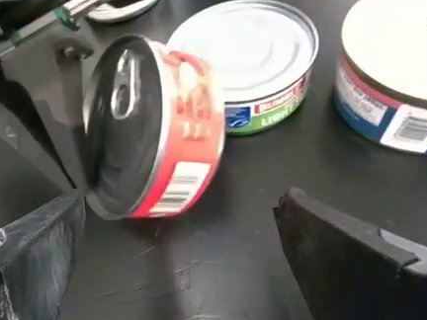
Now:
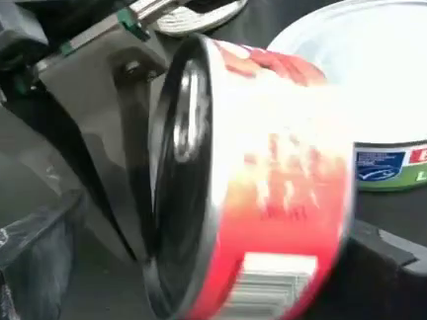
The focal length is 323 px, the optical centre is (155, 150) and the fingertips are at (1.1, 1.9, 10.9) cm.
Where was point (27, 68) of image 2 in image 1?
out of view
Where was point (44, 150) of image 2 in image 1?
[3, 115]
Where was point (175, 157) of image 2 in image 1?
[113, 116]
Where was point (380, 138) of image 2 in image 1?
[236, 98]
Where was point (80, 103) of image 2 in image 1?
[32, 78]
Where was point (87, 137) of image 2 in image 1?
[37, 103]
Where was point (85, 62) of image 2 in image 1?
[35, 48]
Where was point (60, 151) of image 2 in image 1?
[16, 115]
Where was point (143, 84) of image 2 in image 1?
[77, 63]
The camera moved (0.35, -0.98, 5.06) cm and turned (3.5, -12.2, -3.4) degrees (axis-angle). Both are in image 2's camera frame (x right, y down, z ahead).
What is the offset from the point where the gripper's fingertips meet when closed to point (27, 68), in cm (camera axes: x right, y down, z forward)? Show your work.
In image 1: out of view, so can't triangulate
Estimated depth ~ 11.4 cm
Right of the camera = (x - centre x) * depth / focal length = (27 - 155) * 11.4 / 323 = -4.5 cm
Down from the camera = (y - centre y) * depth / focal length = (68 - 150) * 11.4 / 323 = -2.9 cm
From the fingertips = (right, down, depth) - fingertips = (-4.5, -2.9, 11.4) - (1.1, 1.9, 10.9) = (-5.6, -4.8, 0.5) cm
Between the fingers? no
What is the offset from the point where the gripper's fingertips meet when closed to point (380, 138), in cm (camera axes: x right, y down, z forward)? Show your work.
In image 1: (236, 98)
Lens distortion: small
Corrected for the turn = (236, 98) rotated by (-3.5, 12.2, 3.4) degrees = (316, 122)
Parallax in x = 316 - 380 = -64 px
Pixels from centre = 316 - 155 = 161 px
Depth = (focal length * move right - pixels from centre * move ahead) / parallax = (323 * 0.35 - 161 * 5.06) / (-64) = (113.05 - 814.66) / (-64) = -701.61 / (-64) = 11.0 cm
Right of the camera = (x - centre x) * depth / focal length = (380 - 155) * 11.0 / 323 = 7.7 cm
Down from the camera = (y - centre y) * depth / focal length = (138 - 150) * 11.0 / 323 = -0.4 cm
From the fingertips = (right, down, depth) - fingertips = (7.7, -0.4, 11.0) - (1.1, 1.9, 10.9) = (6.6, -2.3, 0.1) cm
Between the fingers? no
